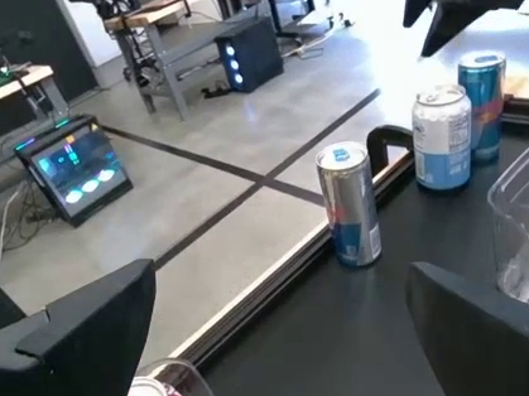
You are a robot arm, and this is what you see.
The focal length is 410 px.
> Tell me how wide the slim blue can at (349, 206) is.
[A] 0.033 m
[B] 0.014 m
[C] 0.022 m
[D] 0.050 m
D
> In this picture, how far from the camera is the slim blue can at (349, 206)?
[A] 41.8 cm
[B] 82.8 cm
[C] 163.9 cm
A
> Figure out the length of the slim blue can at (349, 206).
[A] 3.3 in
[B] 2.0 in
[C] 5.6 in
C
